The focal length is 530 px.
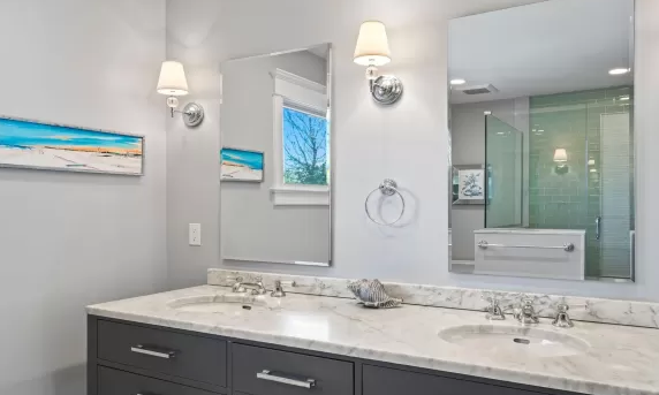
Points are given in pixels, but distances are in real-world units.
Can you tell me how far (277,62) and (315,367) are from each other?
145cm

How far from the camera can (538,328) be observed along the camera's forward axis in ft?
5.36

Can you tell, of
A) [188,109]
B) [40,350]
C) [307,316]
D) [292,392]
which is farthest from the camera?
[188,109]

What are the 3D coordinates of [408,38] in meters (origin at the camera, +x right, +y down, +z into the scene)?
(0.32, -0.64, 2.10)

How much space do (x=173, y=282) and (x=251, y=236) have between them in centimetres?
58

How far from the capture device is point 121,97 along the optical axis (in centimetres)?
263

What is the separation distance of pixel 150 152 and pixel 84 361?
103cm

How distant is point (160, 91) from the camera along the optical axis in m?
2.59

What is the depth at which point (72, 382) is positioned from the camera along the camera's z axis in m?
2.43

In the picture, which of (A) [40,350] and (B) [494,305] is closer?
(B) [494,305]

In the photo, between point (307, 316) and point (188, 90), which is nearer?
point (307, 316)

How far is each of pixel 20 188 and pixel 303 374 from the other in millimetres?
1452

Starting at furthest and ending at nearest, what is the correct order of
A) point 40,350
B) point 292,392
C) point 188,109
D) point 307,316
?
point 188,109, point 40,350, point 307,316, point 292,392

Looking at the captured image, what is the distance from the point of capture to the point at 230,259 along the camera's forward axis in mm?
2604

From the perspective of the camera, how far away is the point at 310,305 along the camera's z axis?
2.09m

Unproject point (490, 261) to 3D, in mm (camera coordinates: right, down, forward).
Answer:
(593, 238, 1911)

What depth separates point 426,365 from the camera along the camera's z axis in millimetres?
1340

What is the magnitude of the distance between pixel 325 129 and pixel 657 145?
49.9 inches

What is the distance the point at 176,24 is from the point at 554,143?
6.58 ft

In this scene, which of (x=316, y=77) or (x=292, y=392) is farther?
(x=316, y=77)

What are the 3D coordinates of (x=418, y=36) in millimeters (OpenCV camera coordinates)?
(355, -638, 2080)

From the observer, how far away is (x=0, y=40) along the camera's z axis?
7.11ft

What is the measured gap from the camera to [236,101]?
8.51ft
